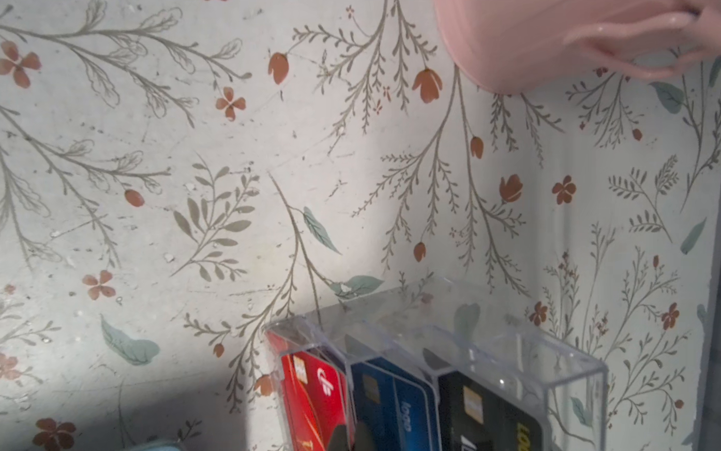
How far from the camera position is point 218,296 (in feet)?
0.53

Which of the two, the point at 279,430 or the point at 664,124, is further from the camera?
the point at 664,124

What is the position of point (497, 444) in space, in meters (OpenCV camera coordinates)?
(0.048, 0.072, 0.120)

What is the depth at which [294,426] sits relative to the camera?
6.67 inches

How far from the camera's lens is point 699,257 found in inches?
10.63

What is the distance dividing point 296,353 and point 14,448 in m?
0.13

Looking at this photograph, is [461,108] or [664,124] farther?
[664,124]

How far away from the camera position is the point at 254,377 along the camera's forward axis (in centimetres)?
17.2

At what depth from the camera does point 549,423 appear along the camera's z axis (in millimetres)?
103

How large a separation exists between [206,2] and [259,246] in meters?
0.10

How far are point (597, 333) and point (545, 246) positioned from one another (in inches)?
3.19

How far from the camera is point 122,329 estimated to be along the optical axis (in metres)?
0.15

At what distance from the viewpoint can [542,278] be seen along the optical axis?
0.739 feet

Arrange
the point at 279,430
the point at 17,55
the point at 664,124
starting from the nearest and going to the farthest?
1. the point at 17,55
2. the point at 279,430
3. the point at 664,124

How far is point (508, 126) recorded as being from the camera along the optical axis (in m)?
0.20

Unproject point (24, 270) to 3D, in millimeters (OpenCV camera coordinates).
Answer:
(-138, 17, 137)

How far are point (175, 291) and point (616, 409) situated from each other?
1.045ft

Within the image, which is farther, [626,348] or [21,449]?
[626,348]

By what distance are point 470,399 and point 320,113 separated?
0.13 meters

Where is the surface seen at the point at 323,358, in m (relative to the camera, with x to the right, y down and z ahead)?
(-0.016, 0.051, 0.140)

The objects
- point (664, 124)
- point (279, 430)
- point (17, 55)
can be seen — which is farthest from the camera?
point (664, 124)

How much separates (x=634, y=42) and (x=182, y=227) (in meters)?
0.18

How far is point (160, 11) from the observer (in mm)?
142
